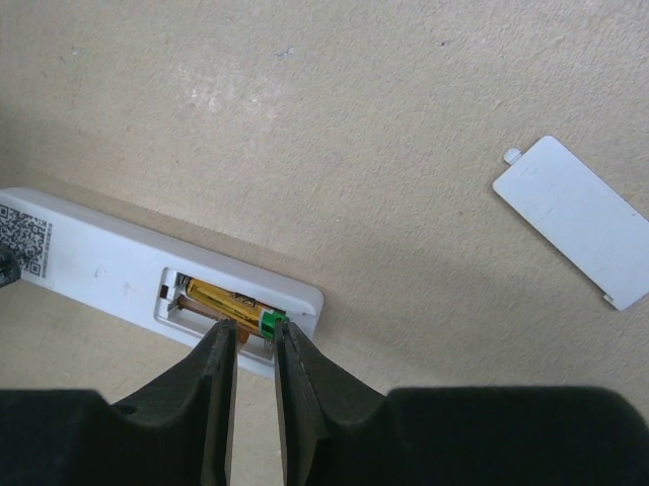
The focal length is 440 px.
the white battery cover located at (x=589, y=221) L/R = Right.
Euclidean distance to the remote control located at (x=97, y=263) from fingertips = 0.074 meters.
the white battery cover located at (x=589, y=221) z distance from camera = 0.144 meters.
